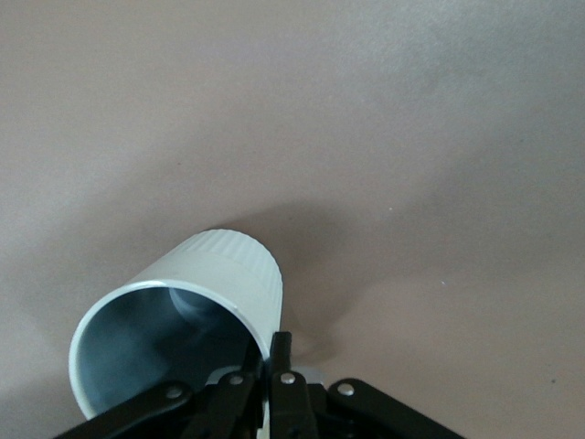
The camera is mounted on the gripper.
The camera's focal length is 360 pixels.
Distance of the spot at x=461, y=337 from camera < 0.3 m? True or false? true
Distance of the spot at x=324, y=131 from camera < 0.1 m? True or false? false
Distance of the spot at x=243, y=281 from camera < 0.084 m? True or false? false
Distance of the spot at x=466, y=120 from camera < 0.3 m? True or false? true
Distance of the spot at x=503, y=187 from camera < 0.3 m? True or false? true
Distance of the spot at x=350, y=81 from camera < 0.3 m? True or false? true
